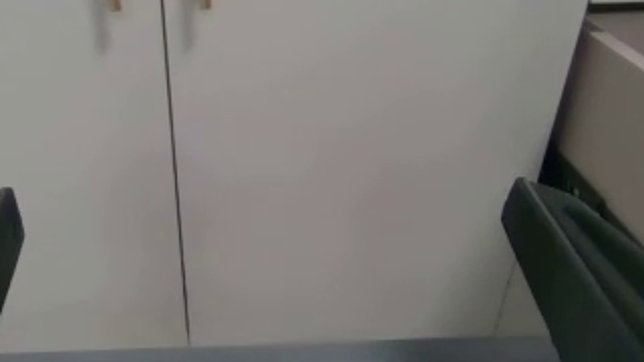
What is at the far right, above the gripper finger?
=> It looks like an open drawer.
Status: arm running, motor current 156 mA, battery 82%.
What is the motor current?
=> 156 mA
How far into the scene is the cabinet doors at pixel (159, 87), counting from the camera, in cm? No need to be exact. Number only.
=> 66
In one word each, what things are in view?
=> Cabinet, drawer, handles, gripper, floor
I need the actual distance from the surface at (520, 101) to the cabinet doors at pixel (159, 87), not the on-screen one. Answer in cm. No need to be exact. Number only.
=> 38
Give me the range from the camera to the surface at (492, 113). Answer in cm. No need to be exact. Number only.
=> 75
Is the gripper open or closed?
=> The gripper is open.
